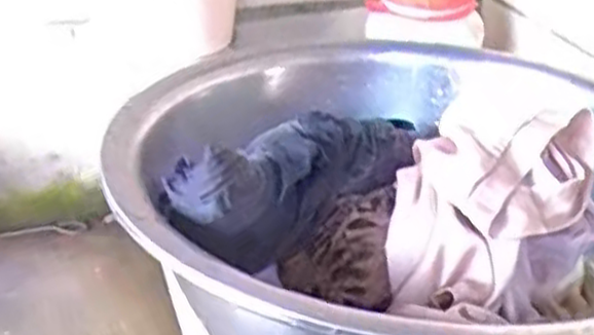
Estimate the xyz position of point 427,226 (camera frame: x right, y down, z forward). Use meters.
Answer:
(0.083, 0.038, 0.505)

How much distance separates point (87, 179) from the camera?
4.468 ft

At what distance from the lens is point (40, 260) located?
127.9 cm

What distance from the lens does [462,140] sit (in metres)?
0.539

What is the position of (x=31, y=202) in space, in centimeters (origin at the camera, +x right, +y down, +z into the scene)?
(-45.0, 6.0, 134.6)

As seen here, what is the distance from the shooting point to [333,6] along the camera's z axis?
4.382 feet

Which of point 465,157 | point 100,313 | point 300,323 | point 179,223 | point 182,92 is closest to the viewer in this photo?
point 300,323

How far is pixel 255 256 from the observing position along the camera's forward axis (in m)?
0.503

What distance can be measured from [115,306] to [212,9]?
0.470 metres

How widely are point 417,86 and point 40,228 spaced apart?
2.793 ft

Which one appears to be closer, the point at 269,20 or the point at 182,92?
the point at 182,92

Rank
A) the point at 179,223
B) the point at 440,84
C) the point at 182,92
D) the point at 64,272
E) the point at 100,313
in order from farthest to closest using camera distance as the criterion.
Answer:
1. the point at 64,272
2. the point at 100,313
3. the point at 440,84
4. the point at 182,92
5. the point at 179,223

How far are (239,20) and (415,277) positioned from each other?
883 mm

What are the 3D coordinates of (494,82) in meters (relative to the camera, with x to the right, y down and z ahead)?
(0.158, -0.068, 0.630)

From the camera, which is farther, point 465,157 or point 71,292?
point 71,292

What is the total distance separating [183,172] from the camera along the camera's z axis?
1.537 feet

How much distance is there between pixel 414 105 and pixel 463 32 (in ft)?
1.685

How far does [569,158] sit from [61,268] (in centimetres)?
93.8

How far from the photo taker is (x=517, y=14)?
139.7 centimetres

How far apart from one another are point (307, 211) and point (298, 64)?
0.219 metres

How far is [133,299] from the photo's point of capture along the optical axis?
1.180 metres

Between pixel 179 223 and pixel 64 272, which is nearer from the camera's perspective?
pixel 179 223

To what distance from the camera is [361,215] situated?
0.525 metres
